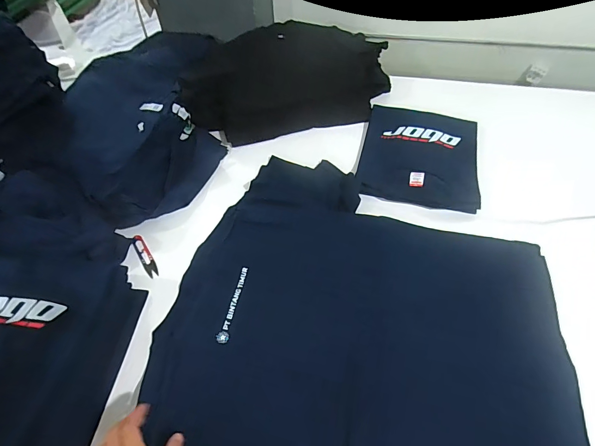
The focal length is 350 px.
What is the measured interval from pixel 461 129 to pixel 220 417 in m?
0.882

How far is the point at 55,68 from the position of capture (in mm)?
1037

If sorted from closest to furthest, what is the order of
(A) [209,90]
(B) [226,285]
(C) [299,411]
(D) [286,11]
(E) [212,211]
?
(C) [299,411]
(B) [226,285]
(E) [212,211]
(A) [209,90]
(D) [286,11]

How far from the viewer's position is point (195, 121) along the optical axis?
3.220 ft

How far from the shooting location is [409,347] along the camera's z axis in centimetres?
64.5

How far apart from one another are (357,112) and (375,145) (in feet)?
0.596

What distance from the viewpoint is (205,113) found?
3.252 feet

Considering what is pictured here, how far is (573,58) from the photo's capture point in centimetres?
114.5

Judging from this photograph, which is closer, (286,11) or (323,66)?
(323,66)

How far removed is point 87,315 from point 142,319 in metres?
0.106

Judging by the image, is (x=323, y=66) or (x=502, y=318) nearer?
(x=502, y=318)

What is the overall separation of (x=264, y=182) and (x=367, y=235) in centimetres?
29.6

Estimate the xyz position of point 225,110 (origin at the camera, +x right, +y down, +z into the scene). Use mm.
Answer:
(-194, -304, 937)

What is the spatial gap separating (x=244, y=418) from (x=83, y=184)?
0.601 meters

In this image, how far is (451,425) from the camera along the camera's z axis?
1.892 feet

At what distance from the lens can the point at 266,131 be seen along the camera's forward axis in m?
0.999

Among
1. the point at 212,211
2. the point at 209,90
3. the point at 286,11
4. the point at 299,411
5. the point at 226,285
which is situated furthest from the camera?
the point at 286,11

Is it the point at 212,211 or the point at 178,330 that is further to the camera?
the point at 212,211

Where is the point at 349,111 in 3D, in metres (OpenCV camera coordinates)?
(0.156, -0.340, 1.049)

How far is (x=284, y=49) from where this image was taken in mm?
1016

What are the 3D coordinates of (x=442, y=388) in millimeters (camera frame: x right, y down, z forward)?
(255, 291, 609)

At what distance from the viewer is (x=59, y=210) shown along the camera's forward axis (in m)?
0.732

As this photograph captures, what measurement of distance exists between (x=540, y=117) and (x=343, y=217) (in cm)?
81.4
